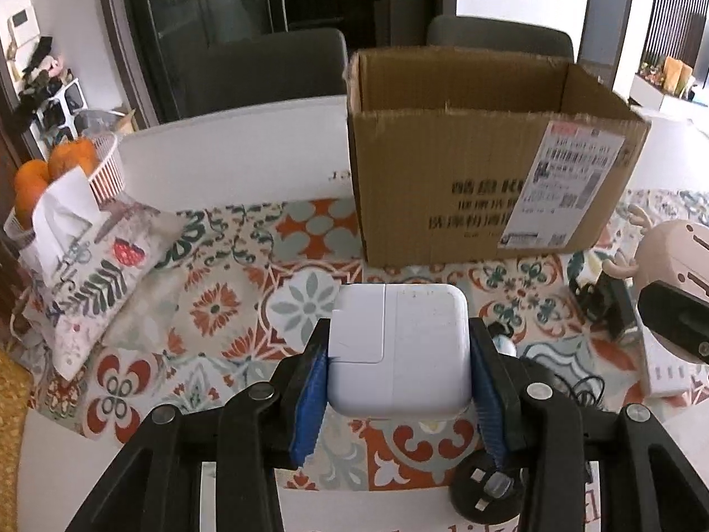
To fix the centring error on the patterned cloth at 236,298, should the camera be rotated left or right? Left
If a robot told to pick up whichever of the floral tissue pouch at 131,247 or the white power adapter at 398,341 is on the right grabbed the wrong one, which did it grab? The floral tissue pouch
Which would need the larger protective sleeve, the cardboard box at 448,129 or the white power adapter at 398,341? The cardboard box
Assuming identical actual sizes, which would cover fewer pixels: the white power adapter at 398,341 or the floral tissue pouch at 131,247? The floral tissue pouch
